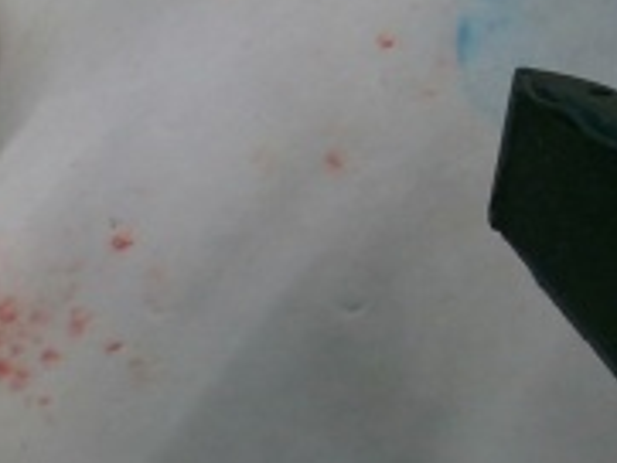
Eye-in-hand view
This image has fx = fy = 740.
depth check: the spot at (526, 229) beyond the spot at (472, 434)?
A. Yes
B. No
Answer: B.
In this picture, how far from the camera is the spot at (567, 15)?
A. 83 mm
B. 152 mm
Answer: B.
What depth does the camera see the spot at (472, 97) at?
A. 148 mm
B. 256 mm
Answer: A.
